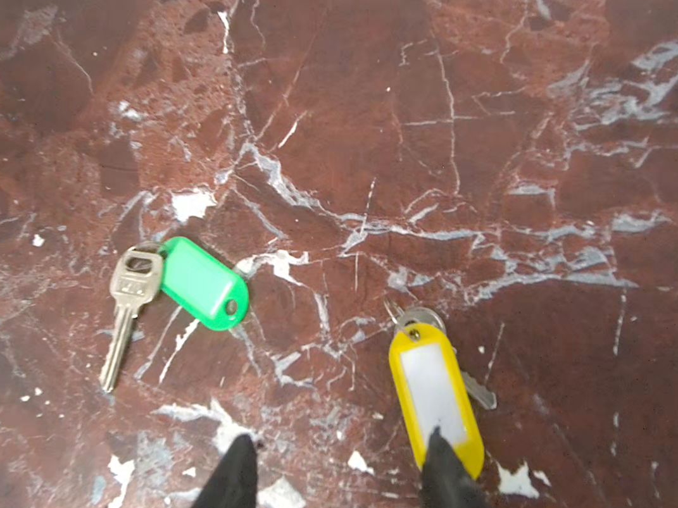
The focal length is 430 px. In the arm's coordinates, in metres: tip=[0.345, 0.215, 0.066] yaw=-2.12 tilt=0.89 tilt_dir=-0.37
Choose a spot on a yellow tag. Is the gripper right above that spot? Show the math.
Yellow tag: at (435, 406)
Where the gripper would land: (365, 437)
Offset right in the image ≈ 0.025 m
Offset up in the image ≈ 0.009 m
Image right, in the arm's axes = (cos(yaw), sin(yaw)) = (cos(-2.12), sin(-2.12)) = (-0.522, -0.853)
Image up, in the arm's axes = (-sin(yaw), cos(yaw)) = (0.853, -0.522)
Move = offset right × image right + offset up × image up = 0.025 × (-0.522, -0.853) + 0.009 × (0.853, -0.522) = (-0.005, -0.026) m
Target = tip + move = (0.345, 0.215) + (-0.005, -0.026) = (0.340, 0.189) m
Length of the move = √((-0.005)² + (-0.026)²) = 0.026 m
Lined up (within 0.02 m)? 0.026 ≥ 0.02, so no
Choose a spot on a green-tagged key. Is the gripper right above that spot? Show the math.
Green-tagged key: at (204, 284)
Where the gripper would land: (365, 437)
Offset right in the image ≈ -0.063 m
Offset up in the image ≈ 0.053 m
Image right, in the arm's axes = (cos(yaw), sin(yaw)) = (cos(-2.12), sin(-2.12)) = (-0.522, -0.853)
Image up, in the arm's axes = (-sin(yaw), cos(yaw)) = (0.853, -0.522)
Move = offset right × image right + offset up × image up = -0.063 × (-0.522, -0.853) + 0.053 × (0.853, -0.522) = (0.078, 0.026) m
Target = tip + move = (0.345, 0.215) + (0.078, 0.026) = (0.423, 0.241) m
Length of the move = √(0.078² + 0.026²) = 0.082 m
Lined up (within 0.02 m)? 0.082 ≥ 0.02, so no
